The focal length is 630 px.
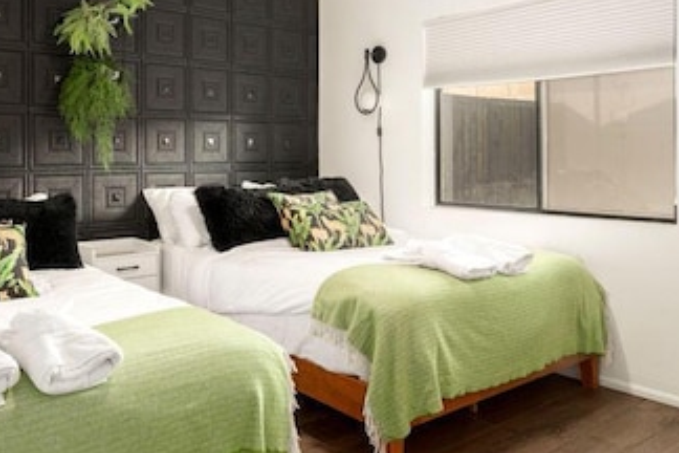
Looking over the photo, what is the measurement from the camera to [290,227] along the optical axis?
351 centimetres

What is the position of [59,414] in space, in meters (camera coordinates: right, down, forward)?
(-0.69, 0.46, 1.50)

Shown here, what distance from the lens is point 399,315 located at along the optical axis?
2.48m

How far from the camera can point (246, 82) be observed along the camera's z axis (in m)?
4.34

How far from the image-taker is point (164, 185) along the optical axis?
155 inches

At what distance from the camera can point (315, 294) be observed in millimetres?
2783

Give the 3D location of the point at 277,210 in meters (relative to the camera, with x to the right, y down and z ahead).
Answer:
(-0.37, -0.10, 3.63)

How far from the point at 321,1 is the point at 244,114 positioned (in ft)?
3.79

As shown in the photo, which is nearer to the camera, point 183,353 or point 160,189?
point 183,353

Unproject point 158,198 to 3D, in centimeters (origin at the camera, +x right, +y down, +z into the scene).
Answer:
(-113, -18, 376)

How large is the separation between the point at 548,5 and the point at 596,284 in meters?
1.52

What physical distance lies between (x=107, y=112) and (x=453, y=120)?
229 centimetres

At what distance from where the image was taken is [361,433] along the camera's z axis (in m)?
2.84

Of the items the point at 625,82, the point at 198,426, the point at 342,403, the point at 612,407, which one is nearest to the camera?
the point at 198,426

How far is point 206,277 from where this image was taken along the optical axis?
3.31m

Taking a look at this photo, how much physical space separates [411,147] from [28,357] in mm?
3114

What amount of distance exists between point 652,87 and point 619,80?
0.62ft

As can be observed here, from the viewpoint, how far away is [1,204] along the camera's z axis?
265 cm

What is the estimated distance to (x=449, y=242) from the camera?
324 cm

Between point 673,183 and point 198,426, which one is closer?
point 198,426

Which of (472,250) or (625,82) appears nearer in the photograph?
(472,250)

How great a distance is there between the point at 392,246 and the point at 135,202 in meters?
1.60

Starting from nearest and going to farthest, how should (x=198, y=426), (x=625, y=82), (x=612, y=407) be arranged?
(x=198, y=426) < (x=612, y=407) < (x=625, y=82)
